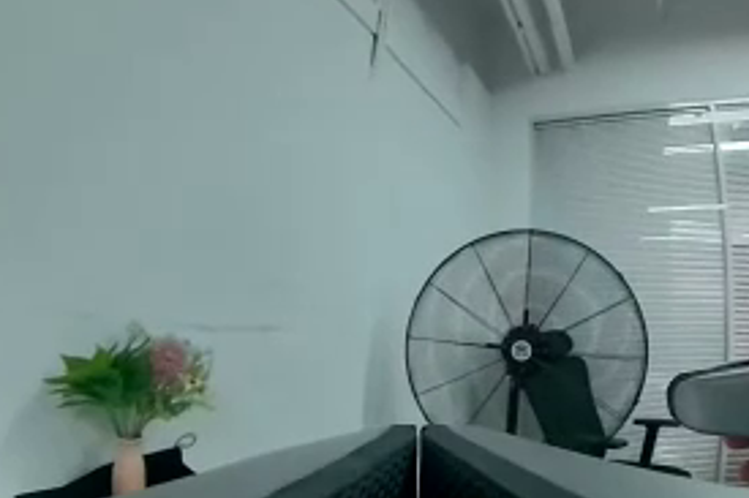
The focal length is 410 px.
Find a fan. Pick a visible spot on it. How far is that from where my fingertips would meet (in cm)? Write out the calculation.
Where the fingertips would meet: pixel (438, 415), depth ≈ 11.0 cm
Fan: pixel (524, 333), depth ≈ 124.4 cm
Forward = object depth − fingertip depth = 124.4 − 11.0 = 113.4 cm
Right of the fingertips ≈ 35.1 cm
Down from the fingertips ≈ 28.1 cm
Straight-line distance = √(forward² + right² + down²) = √(113.4² + 35.1² + 28.1²) = 122.0 cm
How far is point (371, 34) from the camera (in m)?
1.43
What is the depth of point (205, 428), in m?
0.80
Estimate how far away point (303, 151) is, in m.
1.12
